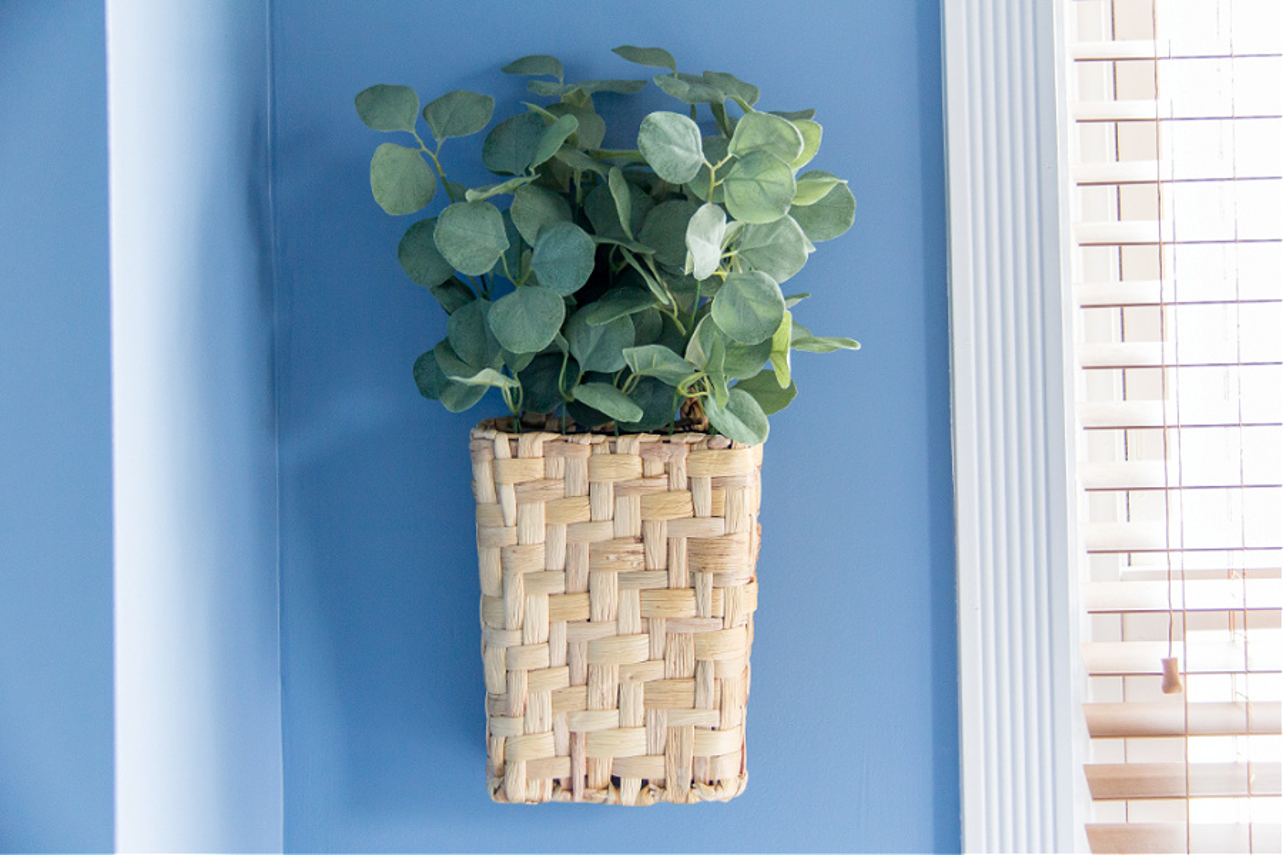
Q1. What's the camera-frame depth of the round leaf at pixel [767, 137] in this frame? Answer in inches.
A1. 32.9 in

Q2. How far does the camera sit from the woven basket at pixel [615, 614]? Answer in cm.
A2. 93.4 cm

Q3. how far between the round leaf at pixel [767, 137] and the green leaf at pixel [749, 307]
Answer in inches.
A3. 5.2 in

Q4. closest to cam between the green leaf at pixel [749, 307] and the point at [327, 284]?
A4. the green leaf at pixel [749, 307]

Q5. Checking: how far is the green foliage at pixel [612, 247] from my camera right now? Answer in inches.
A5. 37.2 in

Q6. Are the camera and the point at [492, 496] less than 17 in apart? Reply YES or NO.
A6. NO

